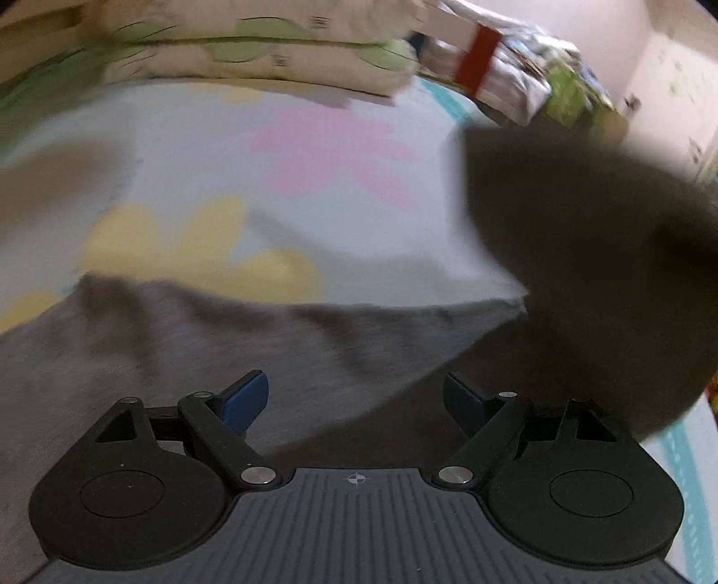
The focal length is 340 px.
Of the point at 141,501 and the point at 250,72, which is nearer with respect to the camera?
the point at 141,501

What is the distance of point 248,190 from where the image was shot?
0.258 meters

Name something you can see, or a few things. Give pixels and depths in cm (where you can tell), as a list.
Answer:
- flowered bed sheet (313,148): 34.2 cm
- pants (583,269)

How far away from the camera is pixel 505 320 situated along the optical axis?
23.0 cm

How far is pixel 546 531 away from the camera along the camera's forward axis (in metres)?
0.040

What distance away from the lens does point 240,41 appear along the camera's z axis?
0.446m

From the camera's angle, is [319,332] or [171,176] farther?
[171,176]

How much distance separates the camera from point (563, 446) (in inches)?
2.47

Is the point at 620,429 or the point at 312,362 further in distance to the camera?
the point at 312,362

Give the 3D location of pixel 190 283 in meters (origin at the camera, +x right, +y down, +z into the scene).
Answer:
(-0.097, -0.010, 0.181)

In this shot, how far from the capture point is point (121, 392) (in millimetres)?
124

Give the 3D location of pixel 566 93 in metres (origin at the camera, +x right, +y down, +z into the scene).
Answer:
(1.072, -1.054, 1.209)

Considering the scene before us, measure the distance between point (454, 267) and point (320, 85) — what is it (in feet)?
1.633

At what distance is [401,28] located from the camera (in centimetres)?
46.6

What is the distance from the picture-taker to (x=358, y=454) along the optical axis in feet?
0.462

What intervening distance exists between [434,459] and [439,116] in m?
0.677

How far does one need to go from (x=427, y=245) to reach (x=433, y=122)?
42.4 cm

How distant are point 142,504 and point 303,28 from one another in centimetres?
65.9
